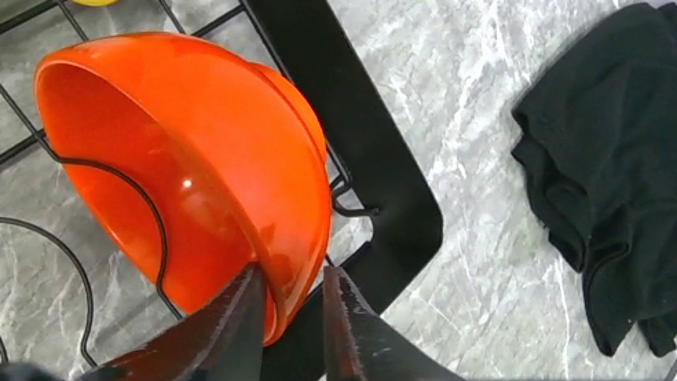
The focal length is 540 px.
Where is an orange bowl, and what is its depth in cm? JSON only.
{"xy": [222, 140], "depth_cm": 13.5}
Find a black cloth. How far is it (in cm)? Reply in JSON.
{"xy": [630, 154], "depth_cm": 39.9}
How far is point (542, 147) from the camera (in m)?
0.352
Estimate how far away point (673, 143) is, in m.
0.415
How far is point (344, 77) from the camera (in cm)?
22.2
